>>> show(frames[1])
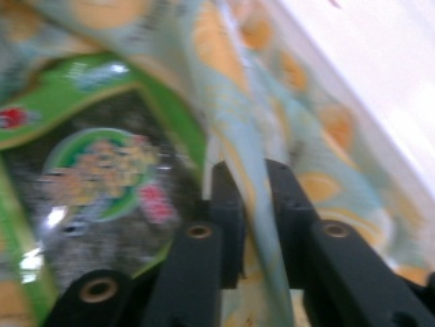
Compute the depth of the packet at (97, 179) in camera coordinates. 146 mm
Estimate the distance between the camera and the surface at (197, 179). 148 mm
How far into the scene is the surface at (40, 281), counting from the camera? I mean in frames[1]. 122 mm
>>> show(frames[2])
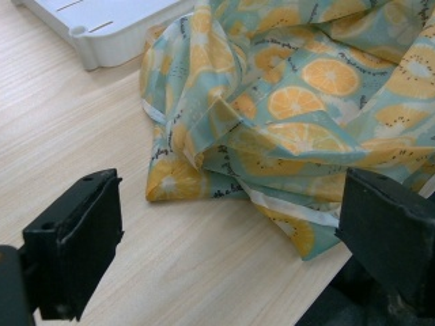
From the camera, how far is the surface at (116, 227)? 93 mm
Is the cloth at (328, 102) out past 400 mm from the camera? nope
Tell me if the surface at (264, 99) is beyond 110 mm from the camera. yep
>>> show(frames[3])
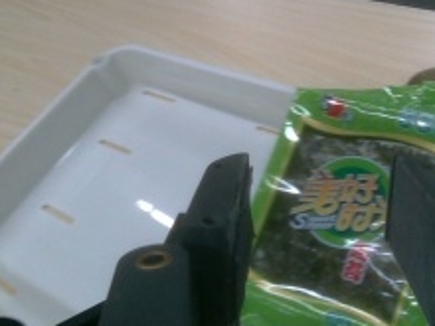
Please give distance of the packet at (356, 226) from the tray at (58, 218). 211 mm
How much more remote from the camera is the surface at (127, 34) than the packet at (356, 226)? 224 mm
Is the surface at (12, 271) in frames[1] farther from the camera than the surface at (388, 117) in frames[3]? nope
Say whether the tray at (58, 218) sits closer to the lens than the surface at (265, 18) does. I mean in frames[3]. yep
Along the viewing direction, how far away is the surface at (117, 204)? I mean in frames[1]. 142 mm
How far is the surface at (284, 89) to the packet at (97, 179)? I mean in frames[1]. 120 mm
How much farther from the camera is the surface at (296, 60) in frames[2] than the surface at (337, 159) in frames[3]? 48 mm
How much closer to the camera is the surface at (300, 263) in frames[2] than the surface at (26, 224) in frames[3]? 146 mm
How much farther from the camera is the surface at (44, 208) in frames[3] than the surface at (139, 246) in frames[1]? 198 mm
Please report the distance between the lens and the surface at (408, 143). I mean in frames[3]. 219 mm
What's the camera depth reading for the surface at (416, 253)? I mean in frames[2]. 67 mm
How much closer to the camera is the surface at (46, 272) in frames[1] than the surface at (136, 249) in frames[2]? 55 mm
